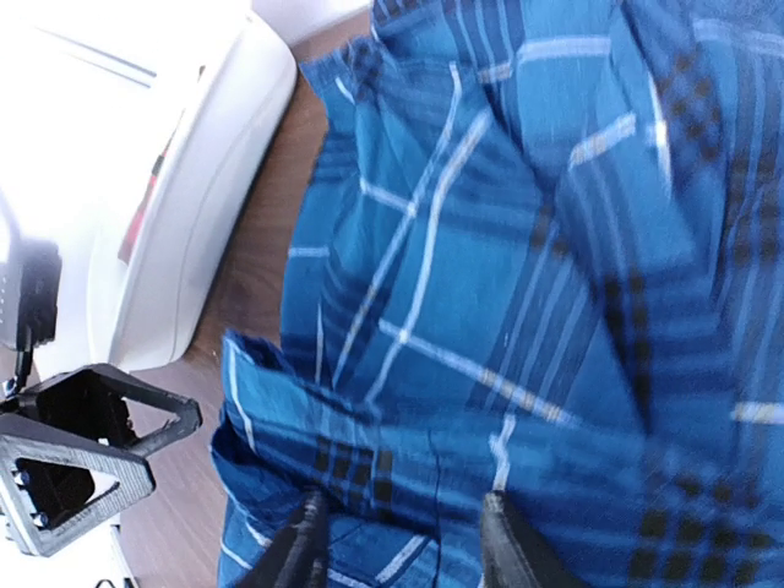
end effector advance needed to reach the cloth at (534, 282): 2.1 inches
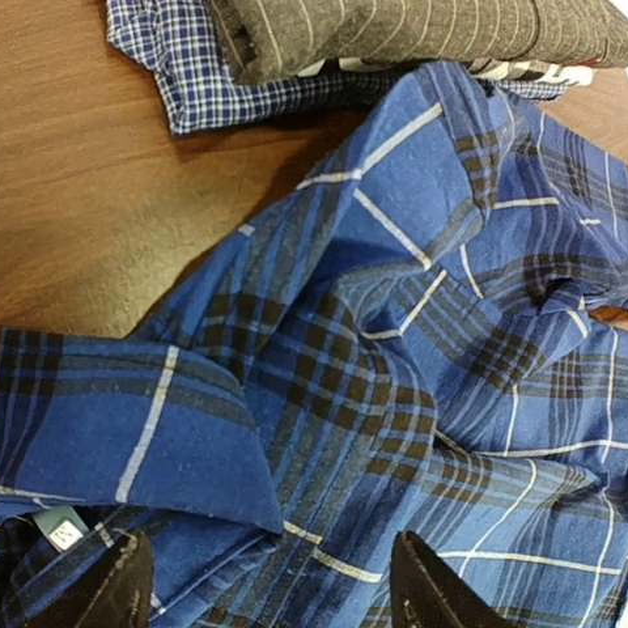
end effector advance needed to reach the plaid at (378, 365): 2.3 inches
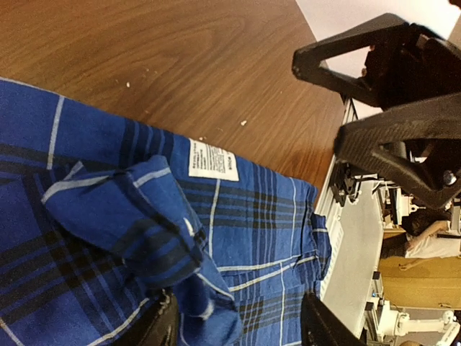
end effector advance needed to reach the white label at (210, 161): 4.4 inches
